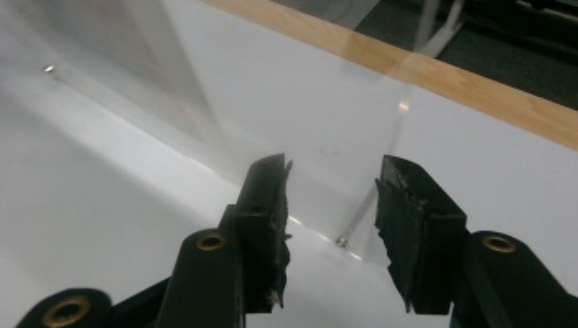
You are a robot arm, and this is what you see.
Along the camera's viewing axis, the surface at column 35, row 117 is 0.312 metres out.
In camera coordinates, the surface at column 61, row 231 has a depth of 0.243 metres.
Along the camera's viewing axis, the surface at column 132, row 229 is 0.245 metres out.
